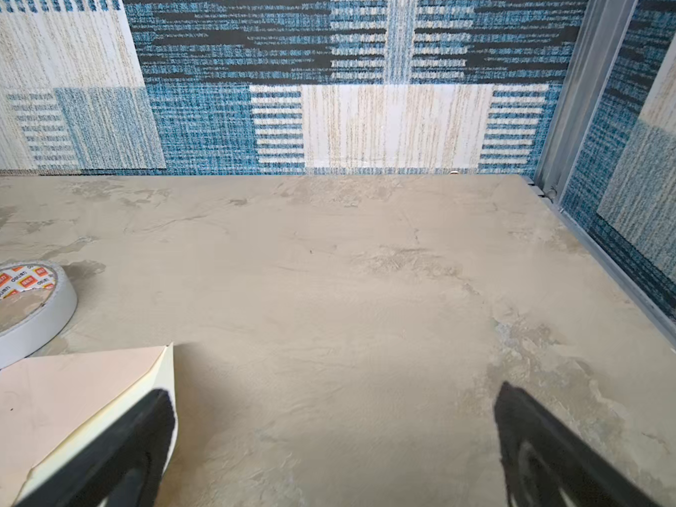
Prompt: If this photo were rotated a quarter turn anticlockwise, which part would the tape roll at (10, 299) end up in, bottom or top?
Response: Bottom.

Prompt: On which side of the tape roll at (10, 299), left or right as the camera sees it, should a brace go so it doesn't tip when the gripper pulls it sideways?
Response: Right.

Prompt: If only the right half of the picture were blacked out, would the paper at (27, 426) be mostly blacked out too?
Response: No.

